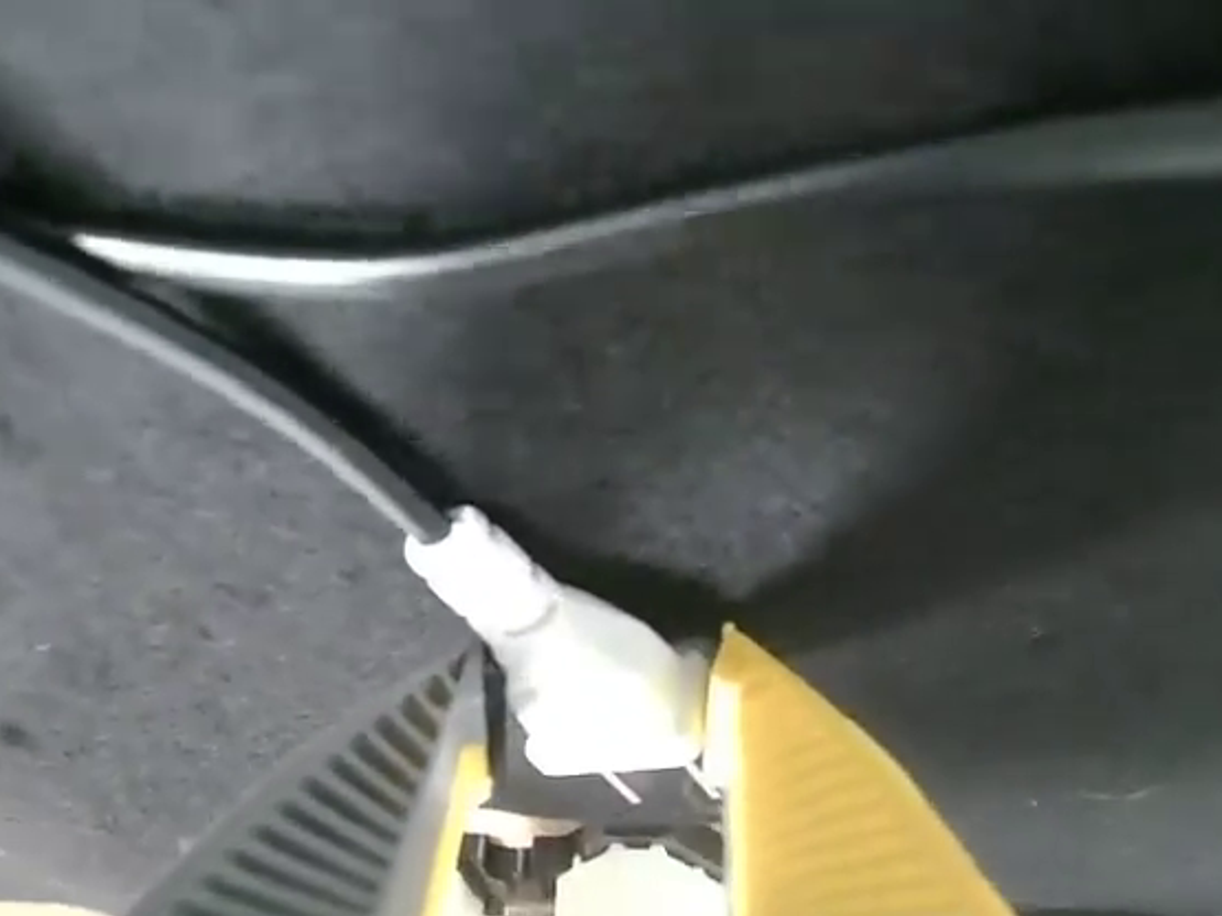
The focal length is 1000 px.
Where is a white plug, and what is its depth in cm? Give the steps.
Pixel: (606, 699)
Endpoints: (436, 593), (692, 761)
Apparent size = sqrt((692 - 436)^2 + (761 - 593)^2) = 306 px
Real size ≈ 3.7 cm
Depth = focal length * real size / apparent size = 1000 * 3.7 / 306 = 12.1 cm
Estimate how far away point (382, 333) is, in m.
0.09
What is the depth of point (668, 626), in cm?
12.7
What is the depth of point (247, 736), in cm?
16.7
